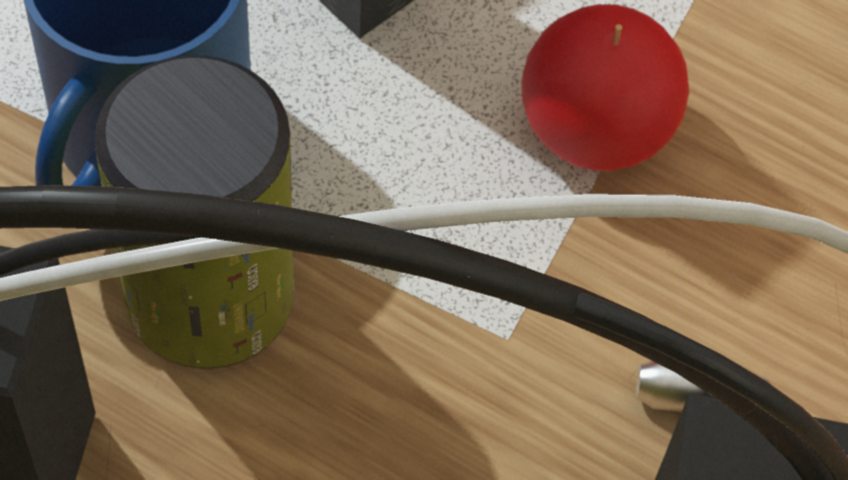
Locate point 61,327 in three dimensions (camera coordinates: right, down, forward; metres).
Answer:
(-0.121, 0.029, 0.641)

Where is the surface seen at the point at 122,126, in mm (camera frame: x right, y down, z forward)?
(-102, -38, 646)

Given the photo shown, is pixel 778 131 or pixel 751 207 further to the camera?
pixel 778 131

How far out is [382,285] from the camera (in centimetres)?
75.9

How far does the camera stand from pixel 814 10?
837 millimetres

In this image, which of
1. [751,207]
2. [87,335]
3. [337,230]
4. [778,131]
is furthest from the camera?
[778,131]

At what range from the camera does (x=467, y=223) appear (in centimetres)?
42.9

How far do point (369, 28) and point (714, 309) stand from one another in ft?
0.623

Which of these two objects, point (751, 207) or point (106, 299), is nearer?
point (751, 207)

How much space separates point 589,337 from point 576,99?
93 millimetres

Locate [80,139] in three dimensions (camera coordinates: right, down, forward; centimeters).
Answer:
(-13.3, -3.9, 74.2)

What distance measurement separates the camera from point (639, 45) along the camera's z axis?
74.7 centimetres

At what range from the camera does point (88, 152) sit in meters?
0.748

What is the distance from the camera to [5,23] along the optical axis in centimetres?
81.2

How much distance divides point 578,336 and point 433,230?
73 millimetres

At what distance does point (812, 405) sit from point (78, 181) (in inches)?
11.72

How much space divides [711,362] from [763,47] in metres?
0.394

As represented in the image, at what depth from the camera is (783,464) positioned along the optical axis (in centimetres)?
62.4

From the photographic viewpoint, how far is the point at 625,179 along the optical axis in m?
0.789

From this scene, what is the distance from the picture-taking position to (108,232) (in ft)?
1.777

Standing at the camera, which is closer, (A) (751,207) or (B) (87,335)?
(A) (751,207)

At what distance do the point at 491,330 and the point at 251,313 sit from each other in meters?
0.101

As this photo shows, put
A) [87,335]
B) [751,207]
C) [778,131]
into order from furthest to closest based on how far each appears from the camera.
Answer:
[778,131] → [87,335] → [751,207]
